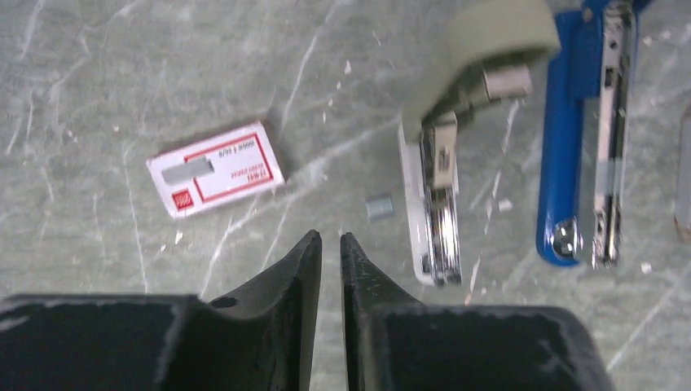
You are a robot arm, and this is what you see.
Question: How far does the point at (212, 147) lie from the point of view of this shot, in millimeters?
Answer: approximately 191 mm

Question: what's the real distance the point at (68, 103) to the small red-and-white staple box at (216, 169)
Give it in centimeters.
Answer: approximately 9.4 cm

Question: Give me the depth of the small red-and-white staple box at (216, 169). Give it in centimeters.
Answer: approximately 19.4 cm

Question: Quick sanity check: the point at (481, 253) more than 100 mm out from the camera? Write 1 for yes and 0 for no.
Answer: 1

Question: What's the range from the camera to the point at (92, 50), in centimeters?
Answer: approximately 19.1 cm

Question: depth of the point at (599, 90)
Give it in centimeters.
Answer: approximately 17.9 cm

